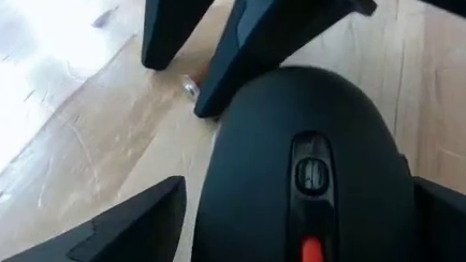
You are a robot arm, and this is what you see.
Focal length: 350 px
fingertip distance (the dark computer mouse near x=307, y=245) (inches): 1.3
